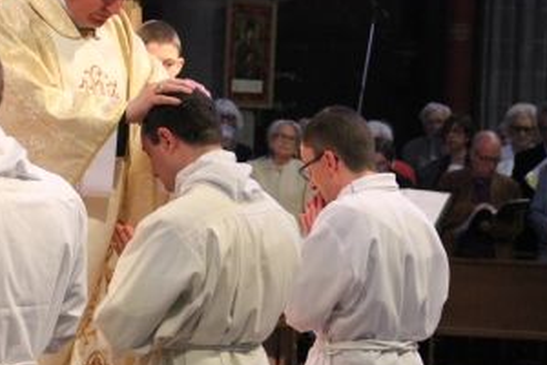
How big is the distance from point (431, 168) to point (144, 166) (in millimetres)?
5603

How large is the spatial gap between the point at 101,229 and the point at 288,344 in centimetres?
442

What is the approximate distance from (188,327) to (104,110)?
85 centimetres

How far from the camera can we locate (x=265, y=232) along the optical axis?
4.00 m

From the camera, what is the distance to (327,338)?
481cm

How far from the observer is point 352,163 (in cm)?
467

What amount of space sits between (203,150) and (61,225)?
743 millimetres

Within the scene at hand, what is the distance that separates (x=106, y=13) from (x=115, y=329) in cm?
112

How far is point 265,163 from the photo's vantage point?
33.2 feet

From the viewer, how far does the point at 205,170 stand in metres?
3.95

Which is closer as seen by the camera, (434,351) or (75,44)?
(75,44)

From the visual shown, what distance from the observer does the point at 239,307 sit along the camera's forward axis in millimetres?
3961

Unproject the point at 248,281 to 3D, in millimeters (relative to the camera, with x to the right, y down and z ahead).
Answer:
(-61, 244, 3941)

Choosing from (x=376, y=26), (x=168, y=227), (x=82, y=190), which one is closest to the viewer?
(x=168, y=227)

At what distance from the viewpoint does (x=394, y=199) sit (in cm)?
475

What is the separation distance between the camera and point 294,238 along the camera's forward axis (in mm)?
4099

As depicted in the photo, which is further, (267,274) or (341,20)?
(341,20)

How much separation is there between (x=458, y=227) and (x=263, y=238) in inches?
215

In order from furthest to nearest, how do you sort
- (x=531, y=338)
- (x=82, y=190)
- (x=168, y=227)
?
1. (x=531, y=338)
2. (x=82, y=190)
3. (x=168, y=227)

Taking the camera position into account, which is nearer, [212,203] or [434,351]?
[212,203]

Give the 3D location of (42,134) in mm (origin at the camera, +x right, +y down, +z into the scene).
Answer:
(-641, -134, 4455)

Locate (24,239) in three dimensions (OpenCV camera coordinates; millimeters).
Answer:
(-503, 116, 3239)

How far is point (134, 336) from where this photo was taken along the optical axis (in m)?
3.85
